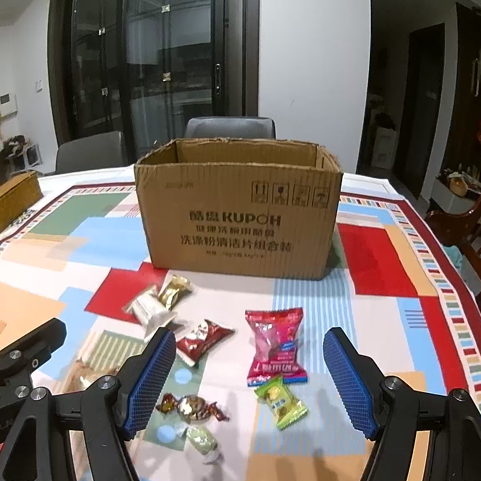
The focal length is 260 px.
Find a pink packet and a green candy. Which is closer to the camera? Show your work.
Pink packet: at (275, 345), depth ≈ 22.7 cm
Green candy: at (281, 399), depth ≈ 20.0 cm
Comparison: 20.0 < 22.7
Answer: green candy
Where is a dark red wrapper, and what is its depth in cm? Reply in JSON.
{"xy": [204, 336], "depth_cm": 24.7}
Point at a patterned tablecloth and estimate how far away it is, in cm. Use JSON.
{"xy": [392, 265], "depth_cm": 36.2}
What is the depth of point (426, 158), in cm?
214.5
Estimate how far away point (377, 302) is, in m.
0.30
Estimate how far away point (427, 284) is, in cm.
32.4
